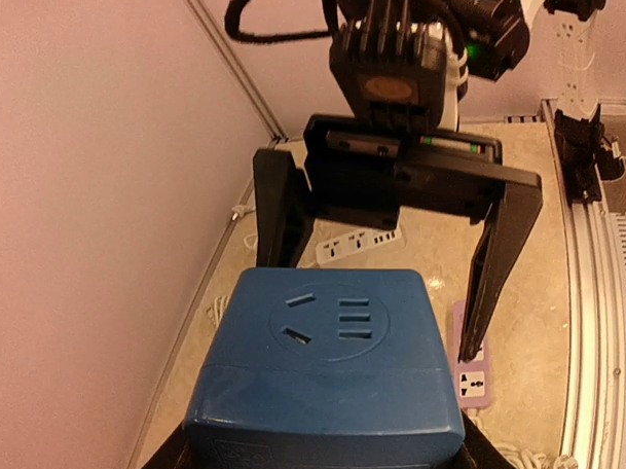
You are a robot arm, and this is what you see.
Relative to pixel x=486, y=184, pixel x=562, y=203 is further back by thirty-nine centimetres.
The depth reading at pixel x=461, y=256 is fifty-seven centimetres.
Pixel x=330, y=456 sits six centimetres from the camera.
